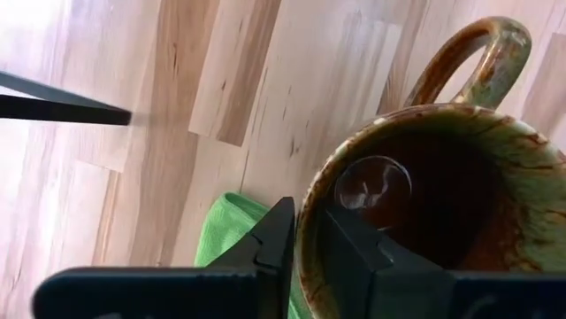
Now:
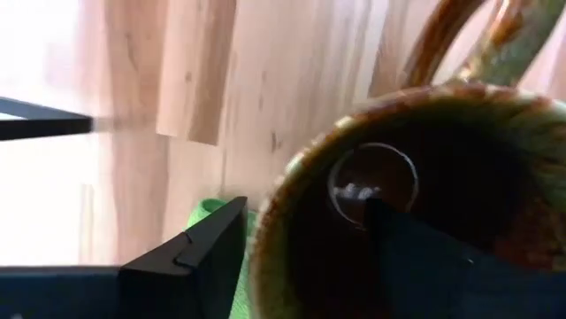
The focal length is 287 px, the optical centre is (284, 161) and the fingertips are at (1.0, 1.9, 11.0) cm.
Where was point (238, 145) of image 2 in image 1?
[260, 148]
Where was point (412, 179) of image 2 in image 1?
[410, 185]
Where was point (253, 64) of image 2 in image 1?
[281, 80]
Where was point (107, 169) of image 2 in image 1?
[137, 158]
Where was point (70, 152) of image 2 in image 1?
[105, 141]
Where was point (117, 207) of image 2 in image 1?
[141, 194]
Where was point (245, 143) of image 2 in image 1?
[267, 147]
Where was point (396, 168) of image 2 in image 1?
[394, 179]
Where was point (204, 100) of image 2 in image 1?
[235, 106]
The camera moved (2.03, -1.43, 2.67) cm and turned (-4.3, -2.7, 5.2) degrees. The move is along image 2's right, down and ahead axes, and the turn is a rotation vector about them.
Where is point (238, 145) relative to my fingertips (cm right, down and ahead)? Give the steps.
Same point in image 1: (260, 148)
Lens distortion: small
With the camera's turn undone = (260, 148) rotated by (4.3, 2.7, -5.2) degrees = (271, 128)
Parallax in x = 271 − 238 = 33 px
Pixels from centre = 271 − 284 = -13 px
Depth = (focal length × move right − pixels from centre × move ahead) / parallax = (287 × 2.03 − (-13) × 2.67) / 33 = (582.61 − (-34.71)) / 33 = 617.32 / 33 = 18.7 cm
Right of the camera = (x − centre x) × depth / focal length = (238 − 284) × 18.7 / 287 = -3.0 cm
Down from the camera = (y − centre y) × depth / focal length = (145 − 161) × 18.7 / 287 = -1.0 cm
Offset = (right, down, depth) − fingertips = (-3.0, -1.0, 18.7) − (1.0, 1.9, 11.0) = (-4.0, -2.9, 7.7) cm
Between the fingers? no
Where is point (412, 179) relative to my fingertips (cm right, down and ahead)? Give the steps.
Same point in image 1: (410, 185)
Lens distortion: small
With the camera's turn undone = (410, 185) rotated by (4.3, 2.7, -5.2) degrees = (427, 151)
Parallax in y = 151 − 179 = -28 px
Pixels from centre = 151 − 161 = -10 px
Depth = (focal length × move down − pixels from centre × move ahead) / parallax = (287 × (-1.43) − (-10) × 2.67) / (-28) = (-410.41 − (-26.7)) / (-28) = -383.71 / (-28) = 13.7 cm
Right of the camera = (x − centre x) × depth / focal length = (412 − 284) × 13.7 / 287 = 6.1 cm
Down from the camera = (y − centre y) × depth / focal length = (179 − 161) × 13.7 / 287 = 0.9 cm
Offset = (right, down, depth) − fingertips = (6.1, 0.9, 13.7) − (1.0, 1.9, 11.0) = (5.1, -1.0, 2.7) cm
Between the fingers? no
